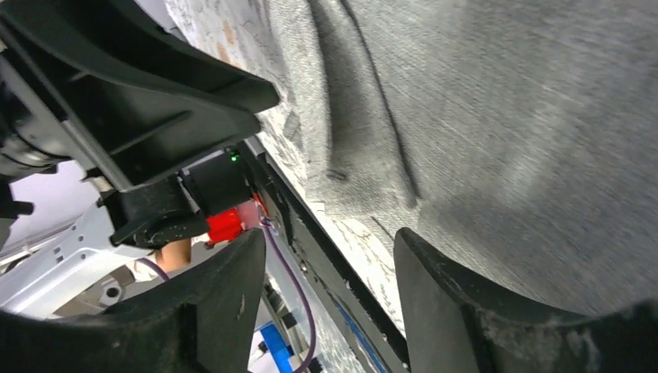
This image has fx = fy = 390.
<question>Estimate the depth separation of the spot at pixel (202, 179) relative to the spot at pixel (545, 177). (in meters) A rough figure will do.</question>
<answer>0.33 meters.</answer>
<question>How far away does the spot at pixel (569, 294) sit from the point where this was shot in meters? A rough figure will do.</question>
<answer>0.10 meters.</answer>
<question>From the camera, how far is the spot at pixel (357, 158) in meters? A rough figure will do.</question>
<answer>0.18 meters.</answer>
<question>Depth to the spot at pixel (645, 262), please. (in meters) A rough figure will do.</question>
<answer>0.08 meters.</answer>
